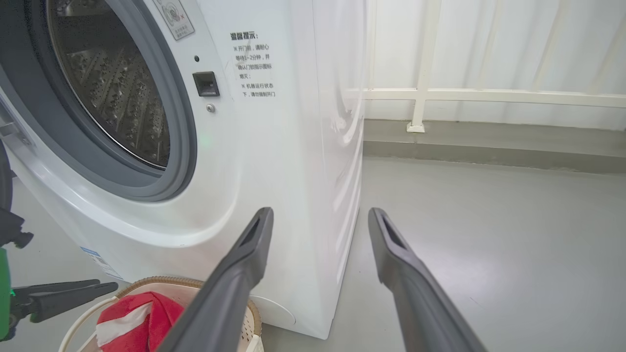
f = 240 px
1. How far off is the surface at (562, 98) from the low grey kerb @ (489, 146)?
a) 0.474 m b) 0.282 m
b)
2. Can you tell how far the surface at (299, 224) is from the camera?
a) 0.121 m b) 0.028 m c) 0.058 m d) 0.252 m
d)
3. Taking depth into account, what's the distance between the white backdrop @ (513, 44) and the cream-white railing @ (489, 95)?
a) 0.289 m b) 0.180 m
b)
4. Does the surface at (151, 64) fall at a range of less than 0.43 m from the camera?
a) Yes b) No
a)
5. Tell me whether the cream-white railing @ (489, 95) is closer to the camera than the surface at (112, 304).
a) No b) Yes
a)
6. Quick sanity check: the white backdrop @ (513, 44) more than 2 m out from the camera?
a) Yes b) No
b)
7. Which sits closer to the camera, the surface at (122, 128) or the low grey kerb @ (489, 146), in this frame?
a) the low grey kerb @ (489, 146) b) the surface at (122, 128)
b)
